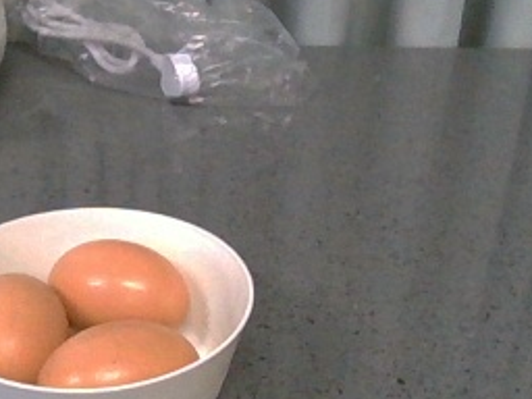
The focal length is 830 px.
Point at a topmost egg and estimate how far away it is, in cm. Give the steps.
Location: (107, 279)
Edges: (48, 281), (185, 284)
Size in the image = √((185 − 48)² + (284 − 281)²) = 137 px
Real size ≈ 5.4 cm
Distance from the camera = focal length × real size / size in the image = 830 × 5.4 / 137 = 32.7 cm
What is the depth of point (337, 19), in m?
0.728
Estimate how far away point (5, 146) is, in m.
0.532
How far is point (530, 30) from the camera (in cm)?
71.9
